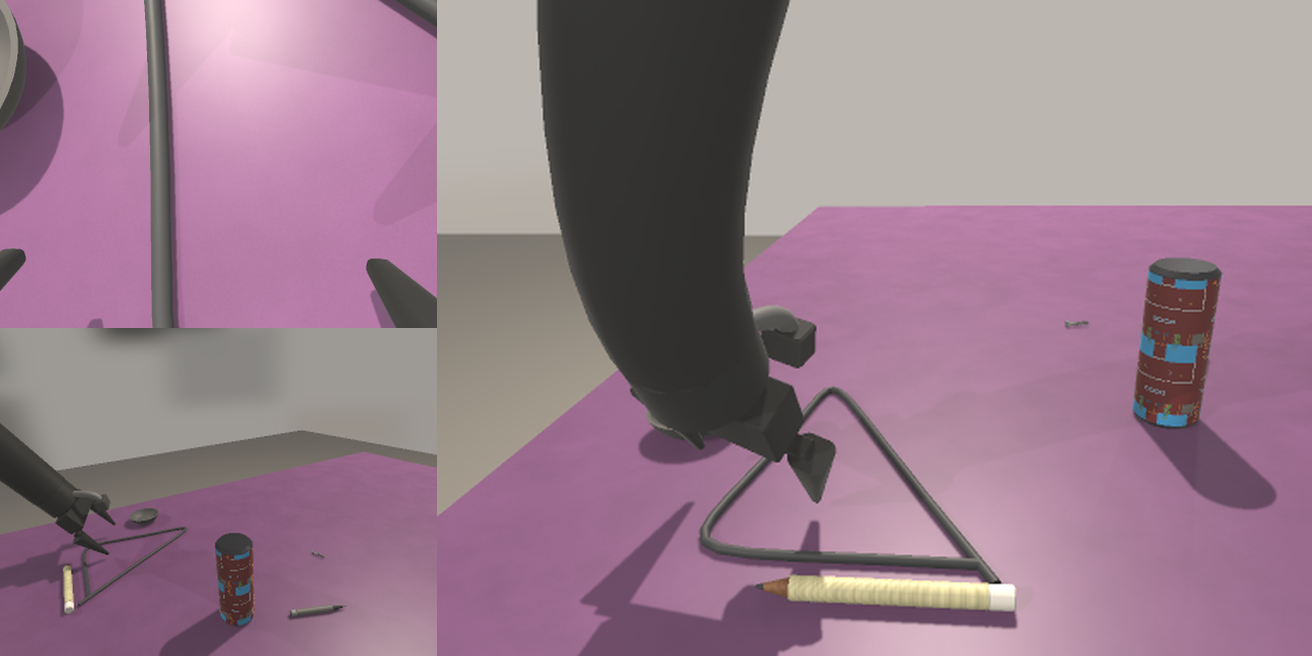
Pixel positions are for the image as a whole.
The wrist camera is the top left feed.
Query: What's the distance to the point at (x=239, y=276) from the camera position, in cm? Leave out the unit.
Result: 10.6
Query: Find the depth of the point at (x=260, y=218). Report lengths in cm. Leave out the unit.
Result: 10.8
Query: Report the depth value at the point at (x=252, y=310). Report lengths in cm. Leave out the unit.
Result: 10.4
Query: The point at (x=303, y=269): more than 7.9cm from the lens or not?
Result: yes
